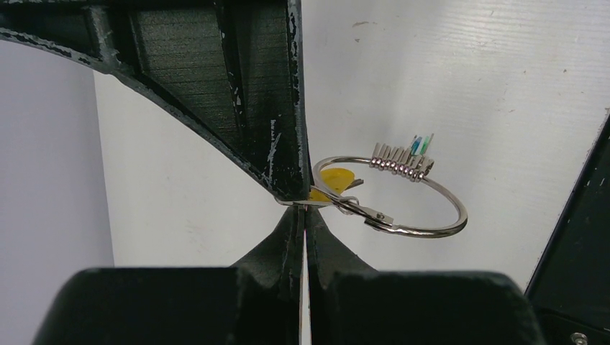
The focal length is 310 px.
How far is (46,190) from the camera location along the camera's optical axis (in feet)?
1.810

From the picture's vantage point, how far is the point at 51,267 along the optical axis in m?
0.598

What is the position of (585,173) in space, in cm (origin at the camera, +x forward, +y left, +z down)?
(28.3, -25.3, -0.1)

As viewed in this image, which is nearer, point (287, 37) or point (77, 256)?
point (287, 37)

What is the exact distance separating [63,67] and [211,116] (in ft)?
1.899

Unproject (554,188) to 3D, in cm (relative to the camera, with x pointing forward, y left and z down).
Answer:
(29.6, -23.5, 1.3)

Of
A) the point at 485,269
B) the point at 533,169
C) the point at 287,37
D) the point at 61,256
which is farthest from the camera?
the point at 61,256

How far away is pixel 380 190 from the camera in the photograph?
37.5cm

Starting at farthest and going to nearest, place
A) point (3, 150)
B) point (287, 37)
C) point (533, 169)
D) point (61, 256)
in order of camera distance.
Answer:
point (61, 256)
point (3, 150)
point (533, 169)
point (287, 37)

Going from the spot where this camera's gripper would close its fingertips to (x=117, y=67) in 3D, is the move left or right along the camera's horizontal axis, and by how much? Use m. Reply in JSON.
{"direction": "left", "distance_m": 0.063}

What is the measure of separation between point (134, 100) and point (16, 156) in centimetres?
20.6

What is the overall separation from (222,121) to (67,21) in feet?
0.182

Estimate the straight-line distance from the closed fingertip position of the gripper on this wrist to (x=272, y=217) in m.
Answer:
0.319

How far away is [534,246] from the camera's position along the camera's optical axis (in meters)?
0.318

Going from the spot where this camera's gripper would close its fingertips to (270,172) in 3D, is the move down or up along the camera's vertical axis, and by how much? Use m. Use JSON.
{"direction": "up", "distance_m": 0.019}

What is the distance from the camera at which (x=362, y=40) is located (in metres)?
0.337

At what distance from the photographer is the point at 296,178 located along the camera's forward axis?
130 mm

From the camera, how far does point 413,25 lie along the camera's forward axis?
1.019 feet

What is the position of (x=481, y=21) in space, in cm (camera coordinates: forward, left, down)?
(28.5, -15.9, -14.2)

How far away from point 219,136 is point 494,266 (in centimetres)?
34.4

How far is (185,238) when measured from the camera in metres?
0.563

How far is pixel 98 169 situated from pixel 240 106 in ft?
2.070

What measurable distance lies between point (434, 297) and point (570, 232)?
363 millimetres

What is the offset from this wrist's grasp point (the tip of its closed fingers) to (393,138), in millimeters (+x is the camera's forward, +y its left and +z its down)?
(202, -95, -60)

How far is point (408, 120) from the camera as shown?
0.338 m

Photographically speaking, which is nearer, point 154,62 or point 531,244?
point 154,62

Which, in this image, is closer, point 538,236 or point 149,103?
point 538,236
